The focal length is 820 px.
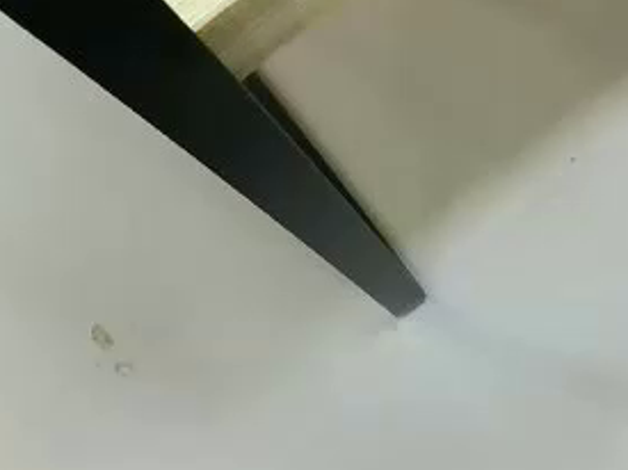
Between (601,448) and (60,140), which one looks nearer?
(601,448)

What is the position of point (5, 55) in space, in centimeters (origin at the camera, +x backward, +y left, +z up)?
(-30.5, 11.9, 7.3)

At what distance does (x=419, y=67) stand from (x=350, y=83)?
0.074ft

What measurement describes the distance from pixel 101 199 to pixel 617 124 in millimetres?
170

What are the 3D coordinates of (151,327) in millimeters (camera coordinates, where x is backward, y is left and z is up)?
(-260, 52, -29)

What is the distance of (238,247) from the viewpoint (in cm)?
26.1

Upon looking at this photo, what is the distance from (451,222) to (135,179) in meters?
0.106

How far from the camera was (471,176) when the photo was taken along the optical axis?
24.9 cm

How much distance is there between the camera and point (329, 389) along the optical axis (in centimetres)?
24.2

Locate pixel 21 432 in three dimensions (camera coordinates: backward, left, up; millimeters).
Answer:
(-262, 100, -64)

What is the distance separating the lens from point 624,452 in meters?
0.218

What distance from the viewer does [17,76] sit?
0.985 ft

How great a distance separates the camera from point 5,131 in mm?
295

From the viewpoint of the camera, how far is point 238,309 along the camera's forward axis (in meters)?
0.255

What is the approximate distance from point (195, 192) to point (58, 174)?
5.4cm

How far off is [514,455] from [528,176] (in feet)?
0.276

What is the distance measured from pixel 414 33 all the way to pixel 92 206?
4.79 inches

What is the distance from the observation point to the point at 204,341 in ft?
0.836

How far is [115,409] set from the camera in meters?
0.256
